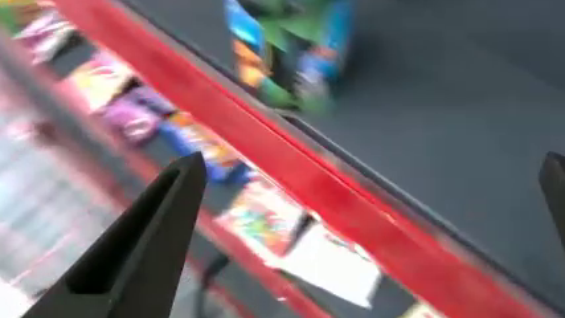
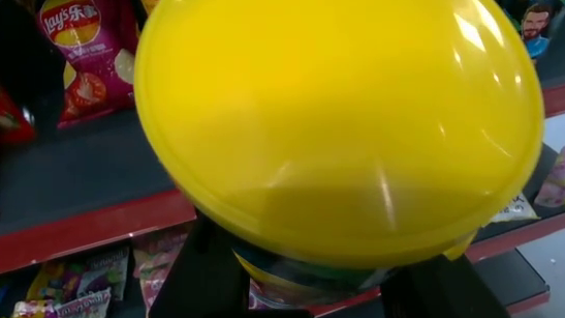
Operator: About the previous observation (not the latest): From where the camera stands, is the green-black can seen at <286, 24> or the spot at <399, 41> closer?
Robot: The green-black can seen at <286, 24>.
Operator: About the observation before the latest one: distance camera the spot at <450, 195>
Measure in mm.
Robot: Approx. 231 mm.
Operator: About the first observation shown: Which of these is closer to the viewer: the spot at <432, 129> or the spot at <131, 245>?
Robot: The spot at <131, 245>.
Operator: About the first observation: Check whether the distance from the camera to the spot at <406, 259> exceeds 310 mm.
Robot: No.
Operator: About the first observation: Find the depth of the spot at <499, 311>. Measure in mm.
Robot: Approx. 204 mm.
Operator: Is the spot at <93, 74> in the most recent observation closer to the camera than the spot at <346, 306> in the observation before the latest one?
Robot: Yes.
